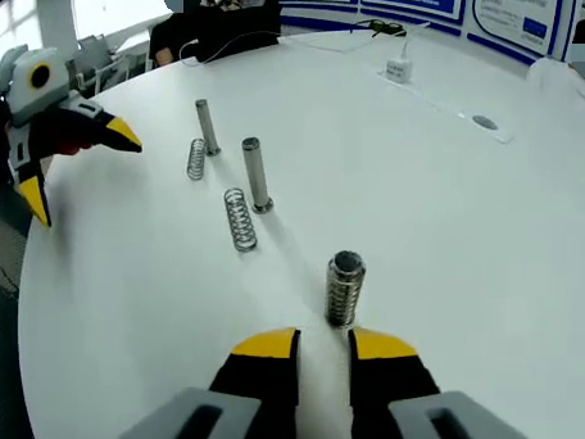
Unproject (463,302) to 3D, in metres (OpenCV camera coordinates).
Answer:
(0.103, 0.053, 0.137)

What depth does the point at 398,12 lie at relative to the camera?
1.784 meters

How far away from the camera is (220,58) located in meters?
0.566

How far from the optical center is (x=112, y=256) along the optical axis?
180 millimetres

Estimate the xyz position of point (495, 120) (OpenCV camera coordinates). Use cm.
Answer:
(30.3, -14.8, 30.3)

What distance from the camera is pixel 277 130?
0.285 meters

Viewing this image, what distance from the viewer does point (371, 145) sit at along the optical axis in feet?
0.834

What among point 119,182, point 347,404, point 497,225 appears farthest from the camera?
point 119,182

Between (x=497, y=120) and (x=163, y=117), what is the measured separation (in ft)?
1.639

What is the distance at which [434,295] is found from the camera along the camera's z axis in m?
0.144

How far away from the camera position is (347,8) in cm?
226.9

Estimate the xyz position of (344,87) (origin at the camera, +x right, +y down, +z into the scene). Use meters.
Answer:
(0.075, -0.198, 0.367)

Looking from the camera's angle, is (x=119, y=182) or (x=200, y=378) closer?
(x=200, y=378)

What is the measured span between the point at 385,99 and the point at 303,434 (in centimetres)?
38.2

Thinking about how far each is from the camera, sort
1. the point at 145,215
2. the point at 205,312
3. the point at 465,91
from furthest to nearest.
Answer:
the point at 465,91, the point at 145,215, the point at 205,312

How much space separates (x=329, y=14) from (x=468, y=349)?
3523 mm

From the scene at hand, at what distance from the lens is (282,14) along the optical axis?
3.343 meters

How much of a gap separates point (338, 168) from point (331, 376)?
16.9 centimetres

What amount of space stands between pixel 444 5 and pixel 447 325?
2394 mm

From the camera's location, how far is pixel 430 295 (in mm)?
144

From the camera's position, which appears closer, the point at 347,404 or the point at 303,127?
the point at 347,404

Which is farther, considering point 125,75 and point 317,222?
point 125,75

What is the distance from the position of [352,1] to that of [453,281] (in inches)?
123.34
